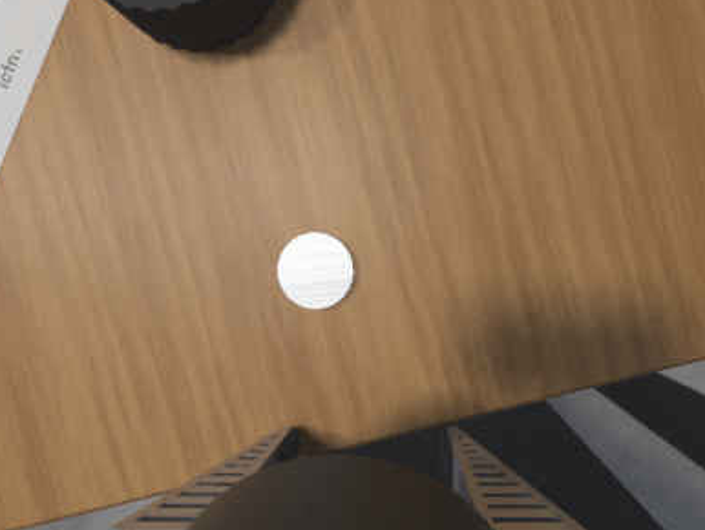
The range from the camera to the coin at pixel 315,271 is 0.146 m.
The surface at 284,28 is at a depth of 0.148 m.
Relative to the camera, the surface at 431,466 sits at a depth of 0.618 m.
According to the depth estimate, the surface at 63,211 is 0.161 m from the camera.
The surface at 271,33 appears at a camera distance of 0.149 m.
